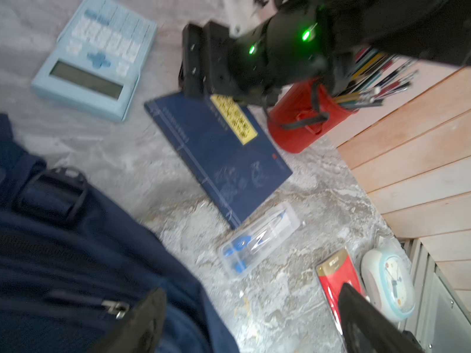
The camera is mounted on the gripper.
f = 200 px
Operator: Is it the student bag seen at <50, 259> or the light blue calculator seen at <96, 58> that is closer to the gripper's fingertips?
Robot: The student bag.
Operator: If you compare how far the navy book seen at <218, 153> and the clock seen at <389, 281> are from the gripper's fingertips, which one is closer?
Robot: The navy book.
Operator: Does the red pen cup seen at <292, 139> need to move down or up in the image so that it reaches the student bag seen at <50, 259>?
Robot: Down.
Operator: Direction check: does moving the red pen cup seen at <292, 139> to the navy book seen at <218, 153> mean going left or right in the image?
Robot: Left.
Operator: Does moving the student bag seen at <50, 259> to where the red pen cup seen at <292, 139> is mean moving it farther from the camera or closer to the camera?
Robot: Farther.
